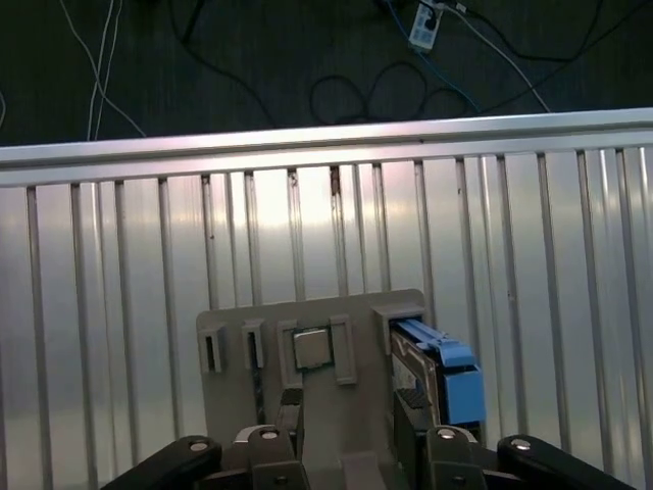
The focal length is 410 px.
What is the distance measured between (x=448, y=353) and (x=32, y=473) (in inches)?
15.15

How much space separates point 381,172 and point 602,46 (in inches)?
53.63

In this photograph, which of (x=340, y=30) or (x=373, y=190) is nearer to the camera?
(x=373, y=190)

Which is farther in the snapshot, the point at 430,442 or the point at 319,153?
the point at 319,153

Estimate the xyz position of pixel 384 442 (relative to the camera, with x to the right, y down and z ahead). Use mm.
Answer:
(53, 173, 363)

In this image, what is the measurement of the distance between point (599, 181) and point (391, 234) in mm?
210

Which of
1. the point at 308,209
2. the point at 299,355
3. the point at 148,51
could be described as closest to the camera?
the point at 299,355

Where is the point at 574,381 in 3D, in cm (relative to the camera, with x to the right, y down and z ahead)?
(23.7, 12.4, 38.0)

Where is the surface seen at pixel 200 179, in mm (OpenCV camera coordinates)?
(-115, -66, 374)

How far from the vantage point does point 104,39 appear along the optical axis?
1.22 meters

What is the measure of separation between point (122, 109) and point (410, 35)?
909mm

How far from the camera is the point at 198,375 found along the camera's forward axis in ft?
1.20

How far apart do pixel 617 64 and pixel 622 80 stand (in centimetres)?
5.2

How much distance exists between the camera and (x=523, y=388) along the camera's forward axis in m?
0.38

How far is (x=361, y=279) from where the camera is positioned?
0.38 m

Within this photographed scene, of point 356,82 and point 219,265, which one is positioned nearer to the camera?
point 219,265

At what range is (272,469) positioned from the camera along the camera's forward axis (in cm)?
9.7

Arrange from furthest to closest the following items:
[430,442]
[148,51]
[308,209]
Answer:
[148,51] > [308,209] > [430,442]

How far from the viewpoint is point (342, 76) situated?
123.9 cm

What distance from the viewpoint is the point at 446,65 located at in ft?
4.11

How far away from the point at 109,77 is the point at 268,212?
1.15m

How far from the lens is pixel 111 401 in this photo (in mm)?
365

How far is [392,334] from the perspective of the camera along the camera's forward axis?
32.8 cm
